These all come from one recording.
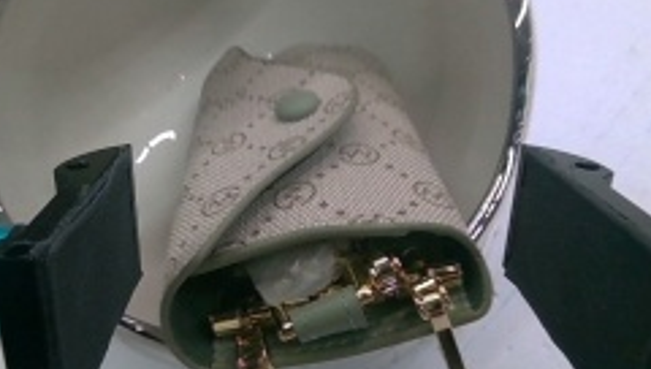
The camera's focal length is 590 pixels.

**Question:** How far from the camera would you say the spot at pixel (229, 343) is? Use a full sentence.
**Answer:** The range from the camera to the spot at pixel (229, 343) is 11.6 cm.

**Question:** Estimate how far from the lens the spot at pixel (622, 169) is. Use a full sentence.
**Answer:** From the lens, the spot at pixel (622, 169) is about 21.1 cm away.

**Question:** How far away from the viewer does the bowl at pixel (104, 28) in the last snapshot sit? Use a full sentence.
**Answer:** The distance from the camera to the bowl at pixel (104, 28) in the last snapshot is 16.4 cm.

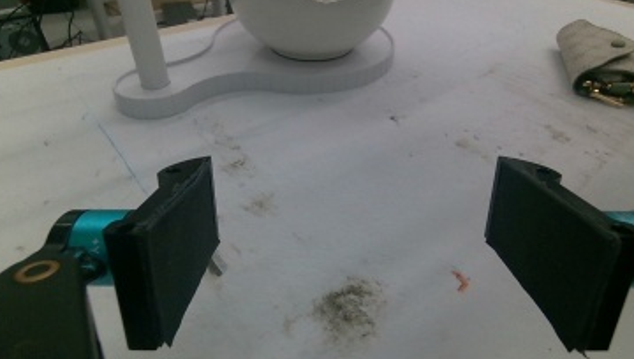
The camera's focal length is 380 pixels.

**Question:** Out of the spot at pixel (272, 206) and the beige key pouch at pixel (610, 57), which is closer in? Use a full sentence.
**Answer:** Of the spot at pixel (272, 206) and the beige key pouch at pixel (610, 57), the camera is closer to the spot at pixel (272, 206).

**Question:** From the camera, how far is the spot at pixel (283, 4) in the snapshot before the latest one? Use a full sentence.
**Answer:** Along the camera's viewing axis, the spot at pixel (283, 4) in the snapshot before the latest one is 19.5 cm out.

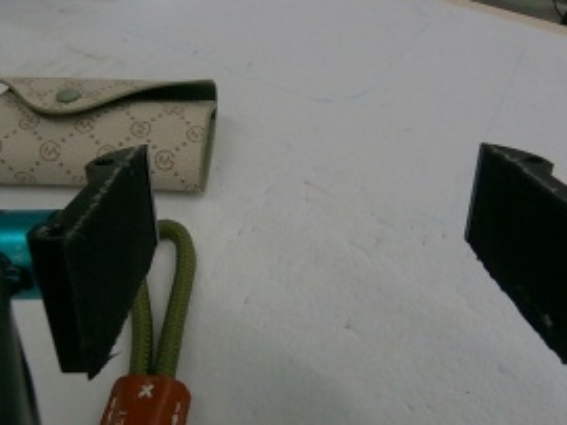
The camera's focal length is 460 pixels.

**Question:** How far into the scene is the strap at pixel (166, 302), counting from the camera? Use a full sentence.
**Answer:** The distance between the lens and the strap at pixel (166, 302) is 16.7 cm.

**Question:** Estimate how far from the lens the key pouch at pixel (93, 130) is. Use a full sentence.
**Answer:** The distance between the camera and the key pouch at pixel (93, 130) comes out to 19.0 cm.

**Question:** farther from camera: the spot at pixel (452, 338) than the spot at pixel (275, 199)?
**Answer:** no

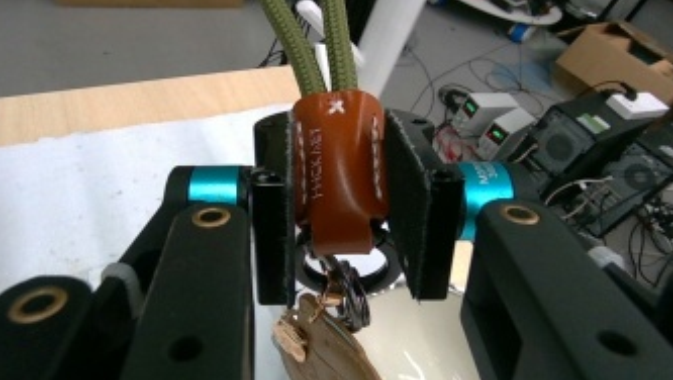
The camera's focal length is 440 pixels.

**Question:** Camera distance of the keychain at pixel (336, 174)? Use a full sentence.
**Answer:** Along the camera's viewing axis, the keychain at pixel (336, 174) is 10.4 cm out.

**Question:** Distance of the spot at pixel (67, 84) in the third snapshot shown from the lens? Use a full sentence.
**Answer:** From where the picture was taken, the spot at pixel (67, 84) in the third snapshot shown is about 20.4 cm away.

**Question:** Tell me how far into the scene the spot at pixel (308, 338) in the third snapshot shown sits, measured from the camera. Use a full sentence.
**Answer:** The camera sees the spot at pixel (308, 338) in the third snapshot shown at a depth of 16.1 cm.

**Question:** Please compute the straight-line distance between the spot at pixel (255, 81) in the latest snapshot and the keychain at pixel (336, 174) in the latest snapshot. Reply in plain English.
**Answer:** Straight-line distance, the spot at pixel (255, 81) in the latest snapshot to the keychain at pixel (336, 174) in the latest snapshot: 44.9 cm.

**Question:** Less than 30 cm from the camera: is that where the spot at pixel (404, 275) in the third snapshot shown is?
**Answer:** yes

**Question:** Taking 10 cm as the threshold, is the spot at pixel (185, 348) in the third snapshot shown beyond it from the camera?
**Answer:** yes

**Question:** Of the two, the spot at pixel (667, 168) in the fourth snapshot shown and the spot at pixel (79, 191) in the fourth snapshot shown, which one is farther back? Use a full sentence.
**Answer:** For the spot at pixel (667, 168) in the fourth snapshot shown versus the spot at pixel (79, 191) in the fourth snapshot shown, the deeper object is the spot at pixel (667, 168) in the fourth snapshot shown.

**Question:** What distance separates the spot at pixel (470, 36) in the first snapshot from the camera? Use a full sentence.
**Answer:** From the lens, the spot at pixel (470, 36) in the first snapshot is about 14.8 cm away.

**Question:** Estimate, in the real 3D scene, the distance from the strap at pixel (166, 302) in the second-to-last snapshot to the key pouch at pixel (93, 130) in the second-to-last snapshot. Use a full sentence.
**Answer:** The direct distance between the strap at pixel (166, 302) in the second-to-last snapshot and the key pouch at pixel (93, 130) in the second-to-last snapshot works out to 8.0 cm.

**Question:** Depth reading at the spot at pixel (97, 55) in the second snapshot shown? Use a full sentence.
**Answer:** The distance between the lens and the spot at pixel (97, 55) in the second snapshot shown is 34.4 cm.

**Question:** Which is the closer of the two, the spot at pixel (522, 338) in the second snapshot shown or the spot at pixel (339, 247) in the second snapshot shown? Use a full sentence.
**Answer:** Between the spot at pixel (522, 338) in the second snapshot shown and the spot at pixel (339, 247) in the second snapshot shown, the one more in the foreground is the spot at pixel (522, 338) in the second snapshot shown.

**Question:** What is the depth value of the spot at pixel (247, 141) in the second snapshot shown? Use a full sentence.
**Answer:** Seen from the camera, the spot at pixel (247, 141) in the second snapshot shown lies at a depth of 25.2 cm.

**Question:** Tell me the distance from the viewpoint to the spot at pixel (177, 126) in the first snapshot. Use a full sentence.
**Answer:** Relative to the camera, the spot at pixel (177, 126) in the first snapshot sits at a depth of 18.2 cm.

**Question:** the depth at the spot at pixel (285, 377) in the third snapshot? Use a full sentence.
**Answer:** The distance between the camera and the spot at pixel (285, 377) in the third snapshot comes out to 15.1 cm.

